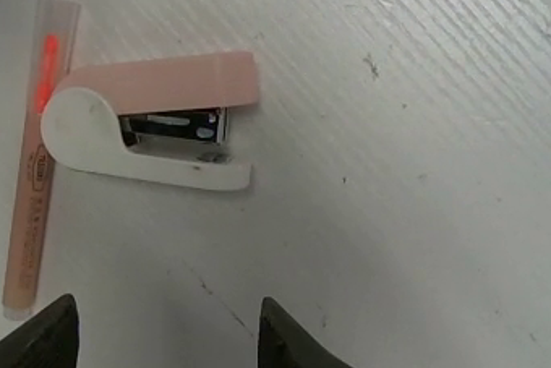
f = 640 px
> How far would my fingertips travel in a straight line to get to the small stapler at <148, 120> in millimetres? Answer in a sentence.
The small stapler at <148, 120> sits 73 mm from the gripper's fingertips.
